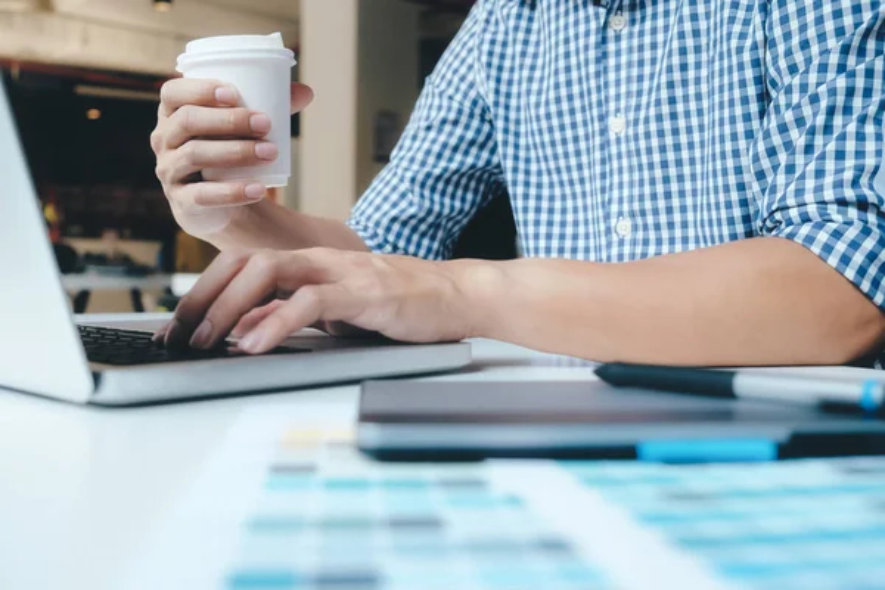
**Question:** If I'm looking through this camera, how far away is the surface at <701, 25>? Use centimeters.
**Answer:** 114.0 cm or so.

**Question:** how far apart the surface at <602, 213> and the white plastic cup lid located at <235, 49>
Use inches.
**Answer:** About 17.9 in apart.

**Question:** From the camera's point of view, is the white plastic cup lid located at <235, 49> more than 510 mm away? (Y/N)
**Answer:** Y

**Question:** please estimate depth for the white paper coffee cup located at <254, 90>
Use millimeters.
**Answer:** Approximately 885 mm.

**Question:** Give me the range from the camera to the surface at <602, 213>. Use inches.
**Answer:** Roughly 47.7 in from the viewpoint.

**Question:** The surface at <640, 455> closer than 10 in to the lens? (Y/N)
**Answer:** N

